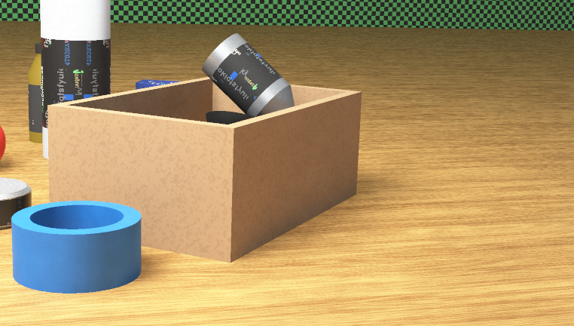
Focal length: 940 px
Question: Please report the distance between the lens and the surface at (337,85).
A. 219mm B. 2073mm C. 979mm D. 463mm
Answer: B

Question: How much distance separates the camera from the bottle located at (248,78)?
A. 986mm B. 1962mm C. 7771mm D. 3905mm
Answer: A

Question: Estimate the camera's range to the surface at (520,132).
A. 734mm B. 3304mm C. 346mm D. 1558mm
Answer: D

Question: Estimate depth: the surface at (145,80).
A. 333mm B. 1336mm C. 667mm
Answer: B

Question: Give the depth of the surface at (57,265) relative to the camera.
A. 1389mm B. 732mm
Answer: B

